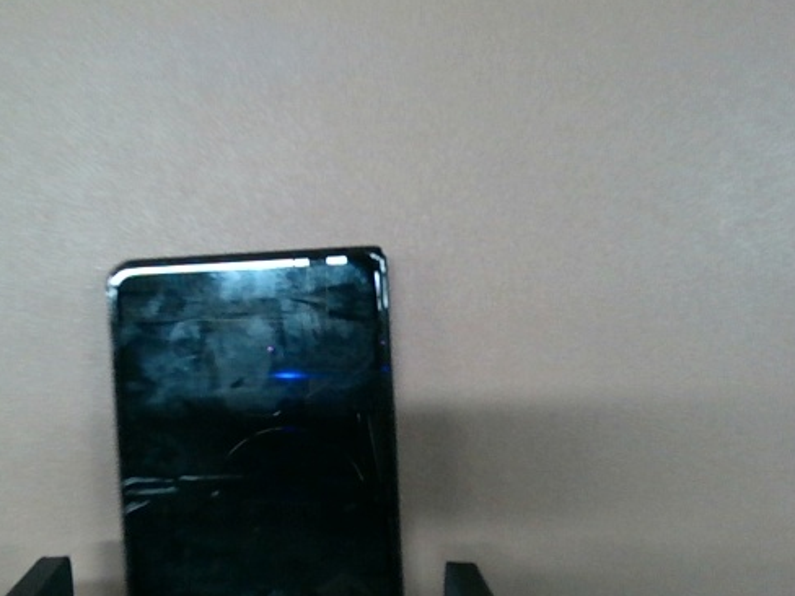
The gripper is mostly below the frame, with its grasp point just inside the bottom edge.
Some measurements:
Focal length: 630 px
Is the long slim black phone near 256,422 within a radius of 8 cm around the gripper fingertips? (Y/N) Y
